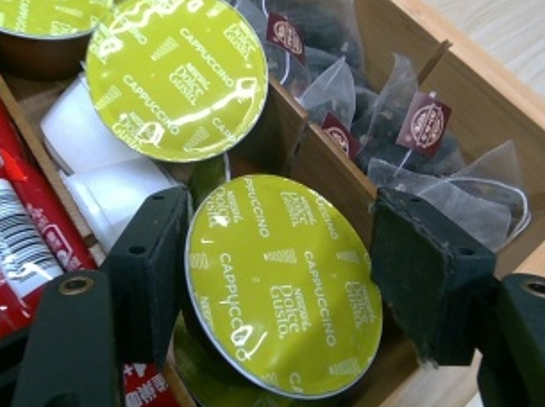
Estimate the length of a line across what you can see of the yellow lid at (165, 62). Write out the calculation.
Actual size ≈ 5.2 cm
Opposite edges: (115, 12), (240, 137)
Size in pixels = √((240 - 115)² + (137 - 12)²) = 177 px
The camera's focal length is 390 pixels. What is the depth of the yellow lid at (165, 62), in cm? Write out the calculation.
Depth = focal length × actual size / size in pixels = 390 × 5.2 / 177 = 11.5 cm
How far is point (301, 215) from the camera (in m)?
0.098
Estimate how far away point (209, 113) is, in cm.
11.4
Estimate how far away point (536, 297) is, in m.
0.062
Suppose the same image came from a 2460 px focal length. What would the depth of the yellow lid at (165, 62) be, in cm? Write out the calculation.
Depth = focal length × actual size / size in pixels = 2460 × 5.2 / 177 = 72.3 cm
